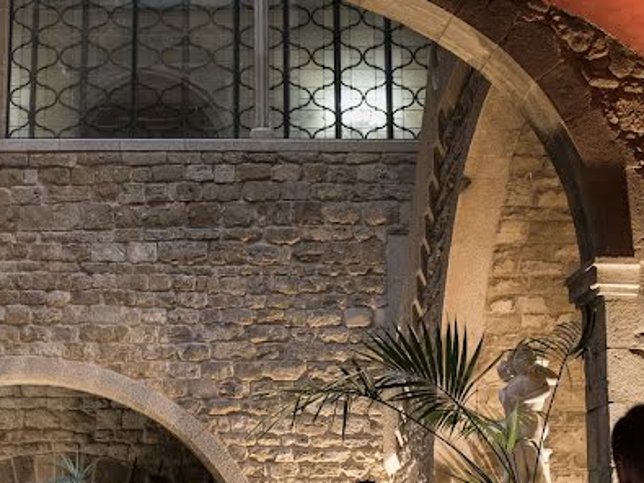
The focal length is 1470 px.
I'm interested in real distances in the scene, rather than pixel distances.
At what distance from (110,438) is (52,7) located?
4167 millimetres

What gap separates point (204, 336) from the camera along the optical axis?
12.4 m

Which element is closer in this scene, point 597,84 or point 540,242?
point 597,84

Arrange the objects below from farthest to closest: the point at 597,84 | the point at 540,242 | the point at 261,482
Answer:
the point at 261,482 > the point at 540,242 > the point at 597,84

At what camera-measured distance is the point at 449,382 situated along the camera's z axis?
6369 millimetres

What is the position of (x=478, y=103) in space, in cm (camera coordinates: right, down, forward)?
(94, -83, 908)

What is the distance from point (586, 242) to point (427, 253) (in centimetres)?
413

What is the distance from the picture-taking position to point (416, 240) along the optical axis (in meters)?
10.8

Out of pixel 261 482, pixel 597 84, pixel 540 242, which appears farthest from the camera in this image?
pixel 261 482

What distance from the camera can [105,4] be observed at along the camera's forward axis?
14.2 meters

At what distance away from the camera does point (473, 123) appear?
9.13m

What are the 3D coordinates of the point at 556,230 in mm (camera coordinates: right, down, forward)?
(1524, -65, 9843)

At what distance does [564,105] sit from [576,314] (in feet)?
12.4

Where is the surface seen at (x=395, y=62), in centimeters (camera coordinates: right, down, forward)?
(66, -162, 1359)

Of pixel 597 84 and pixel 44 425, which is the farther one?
pixel 44 425

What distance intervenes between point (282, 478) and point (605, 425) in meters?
6.40

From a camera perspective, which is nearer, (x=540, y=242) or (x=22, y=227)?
(x=540, y=242)

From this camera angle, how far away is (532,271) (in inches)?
393

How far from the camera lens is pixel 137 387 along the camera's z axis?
12348mm

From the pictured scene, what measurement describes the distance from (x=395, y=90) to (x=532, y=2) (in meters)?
7.01

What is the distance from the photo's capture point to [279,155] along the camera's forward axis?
12.9m

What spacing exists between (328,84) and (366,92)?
1.14 feet

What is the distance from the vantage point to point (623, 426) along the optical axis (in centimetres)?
247
